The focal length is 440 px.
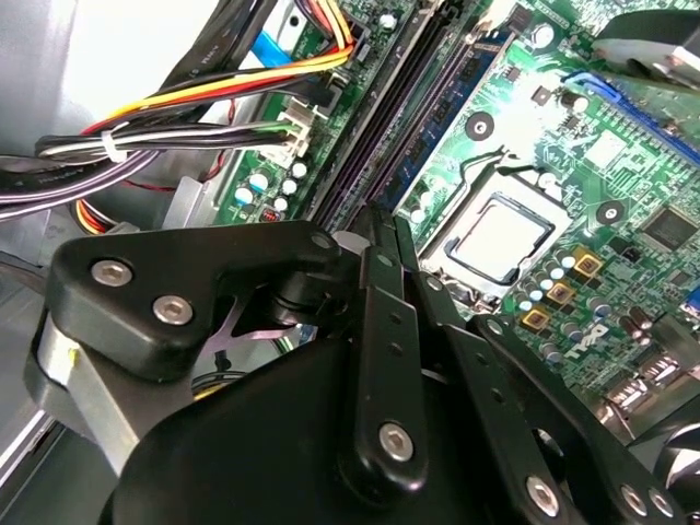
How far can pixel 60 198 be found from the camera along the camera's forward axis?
138mm

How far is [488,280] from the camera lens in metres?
0.211

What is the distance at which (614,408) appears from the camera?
0.249 m

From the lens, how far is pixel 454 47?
16.0 centimetres

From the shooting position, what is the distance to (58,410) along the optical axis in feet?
0.267

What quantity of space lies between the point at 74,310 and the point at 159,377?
0.057 feet

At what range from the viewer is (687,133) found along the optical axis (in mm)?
148

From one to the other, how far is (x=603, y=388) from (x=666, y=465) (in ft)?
0.197

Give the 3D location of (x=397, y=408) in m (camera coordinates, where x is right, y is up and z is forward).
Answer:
(0.008, -0.025, 0.071)

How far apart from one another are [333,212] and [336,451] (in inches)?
5.38

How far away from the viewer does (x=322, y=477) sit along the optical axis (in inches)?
2.48

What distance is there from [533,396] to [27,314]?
166 mm

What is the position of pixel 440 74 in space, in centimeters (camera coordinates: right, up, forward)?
(3.5, 7.1, 16.6)

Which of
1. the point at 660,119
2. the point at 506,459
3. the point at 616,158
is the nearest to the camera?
the point at 506,459

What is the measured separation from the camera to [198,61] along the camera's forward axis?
12.2 centimetres

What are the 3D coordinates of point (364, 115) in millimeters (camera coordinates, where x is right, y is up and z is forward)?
(6, 54, 164)

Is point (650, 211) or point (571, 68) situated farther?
point (650, 211)

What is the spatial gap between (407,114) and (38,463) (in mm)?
221

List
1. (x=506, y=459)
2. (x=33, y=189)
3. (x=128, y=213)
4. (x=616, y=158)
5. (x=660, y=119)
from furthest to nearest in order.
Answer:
1. (x=128, y=213)
2. (x=616, y=158)
3. (x=660, y=119)
4. (x=33, y=189)
5. (x=506, y=459)

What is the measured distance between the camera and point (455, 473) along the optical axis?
0.242ft

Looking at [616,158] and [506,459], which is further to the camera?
[616,158]

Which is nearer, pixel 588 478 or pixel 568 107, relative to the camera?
pixel 588 478

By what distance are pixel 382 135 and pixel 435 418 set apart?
125 mm
